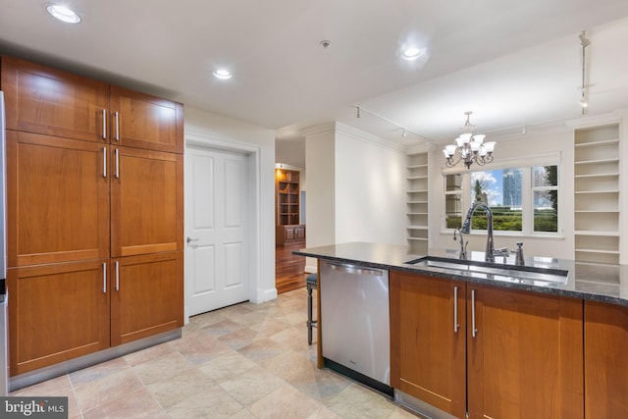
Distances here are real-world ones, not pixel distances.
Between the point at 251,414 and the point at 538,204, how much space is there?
6013 millimetres

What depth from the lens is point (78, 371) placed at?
7.54 ft

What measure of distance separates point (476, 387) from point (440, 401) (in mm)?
252

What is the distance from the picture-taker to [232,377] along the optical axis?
2.22 m

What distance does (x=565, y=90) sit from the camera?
3535 millimetres

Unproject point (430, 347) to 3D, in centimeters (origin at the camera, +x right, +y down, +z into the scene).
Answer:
(69, 82, 171)

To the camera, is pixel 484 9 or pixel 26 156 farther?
pixel 26 156

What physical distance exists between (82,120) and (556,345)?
132 inches

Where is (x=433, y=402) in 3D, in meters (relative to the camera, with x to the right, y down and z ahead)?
(0.70, 1.14, 1.71)

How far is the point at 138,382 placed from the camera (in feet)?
7.06

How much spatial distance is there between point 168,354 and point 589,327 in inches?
115

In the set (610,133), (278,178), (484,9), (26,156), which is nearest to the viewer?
(484,9)

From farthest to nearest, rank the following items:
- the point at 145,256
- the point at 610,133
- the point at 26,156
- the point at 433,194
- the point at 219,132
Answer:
1. the point at 433,194
2. the point at 610,133
3. the point at 219,132
4. the point at 145,256
5. the point at 26,156

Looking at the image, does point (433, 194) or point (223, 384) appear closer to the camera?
point (223, 384)

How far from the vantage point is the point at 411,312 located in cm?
179

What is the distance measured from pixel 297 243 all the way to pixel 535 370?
8.85 meters

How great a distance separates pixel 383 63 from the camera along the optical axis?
229 cm

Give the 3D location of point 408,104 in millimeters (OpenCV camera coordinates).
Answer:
(1301, -1442, 3979)

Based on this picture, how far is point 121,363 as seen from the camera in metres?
2.42

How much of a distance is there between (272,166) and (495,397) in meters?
3.42

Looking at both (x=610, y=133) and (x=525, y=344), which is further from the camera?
(x=610, y=133)

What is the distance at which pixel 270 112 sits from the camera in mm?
3400

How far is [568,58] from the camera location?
2734 millimetres
